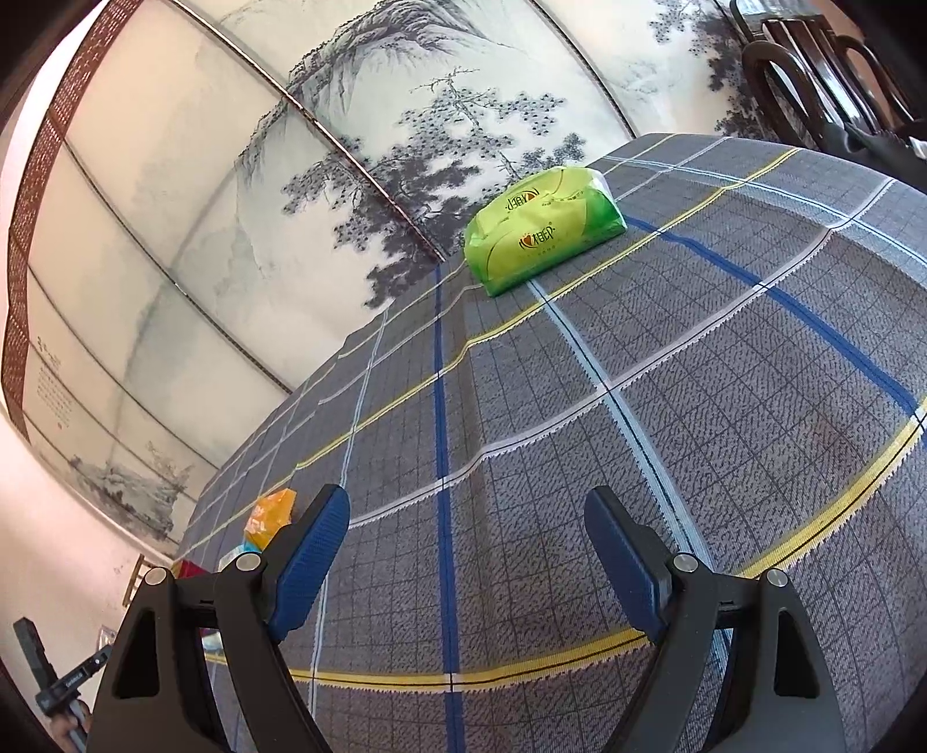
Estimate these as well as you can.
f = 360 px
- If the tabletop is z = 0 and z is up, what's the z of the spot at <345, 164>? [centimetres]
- approximately 23.9 centimeters
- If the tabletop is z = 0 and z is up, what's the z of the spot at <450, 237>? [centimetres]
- approximately 0.0 centimeters
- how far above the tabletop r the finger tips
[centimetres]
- approximately 3.4 centimeters
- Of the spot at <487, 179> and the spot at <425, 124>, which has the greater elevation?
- the spot at <425, 124>
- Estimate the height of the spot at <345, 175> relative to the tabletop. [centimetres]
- approximately 22.3 centimeters
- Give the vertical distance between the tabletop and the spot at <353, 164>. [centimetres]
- approximately 22.9 centimeters
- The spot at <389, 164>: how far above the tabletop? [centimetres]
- approximately 18.3 centimeters
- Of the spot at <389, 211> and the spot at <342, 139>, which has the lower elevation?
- the spot at <389, 211>
